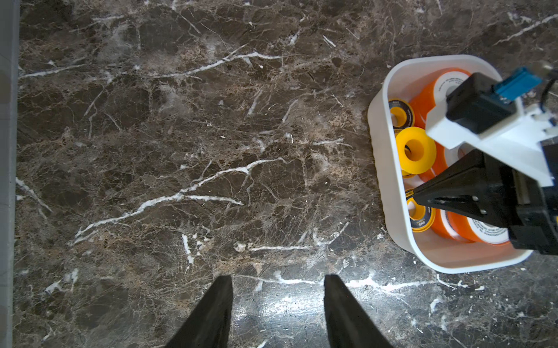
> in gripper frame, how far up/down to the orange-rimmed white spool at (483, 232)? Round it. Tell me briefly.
You'd move 0.08 metres down.
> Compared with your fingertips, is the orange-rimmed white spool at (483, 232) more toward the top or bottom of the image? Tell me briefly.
The orange-rimmed white spool at (483, 232) is closer to the top edge than the fingertips.
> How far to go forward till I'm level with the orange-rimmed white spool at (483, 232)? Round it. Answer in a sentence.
Ignoring sideways offset, the orange-rimmed white spool at (483, 232) is ahead of the fingertips along the tool axis by 0.12 metres.
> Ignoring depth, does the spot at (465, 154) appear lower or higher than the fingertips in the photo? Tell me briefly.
The spot at (465, 154) is higher in the photo.
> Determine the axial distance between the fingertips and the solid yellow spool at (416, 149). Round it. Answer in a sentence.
The approach depth from the fingertips to the solid yellow spool at (416, 149) is about 0.19 metres.
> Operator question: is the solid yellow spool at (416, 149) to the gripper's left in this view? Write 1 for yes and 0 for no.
0
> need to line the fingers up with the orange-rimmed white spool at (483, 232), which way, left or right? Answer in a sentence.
Aligning the TCP with the orange-rimmed white spool at (483, 232) requires a shift to the right.
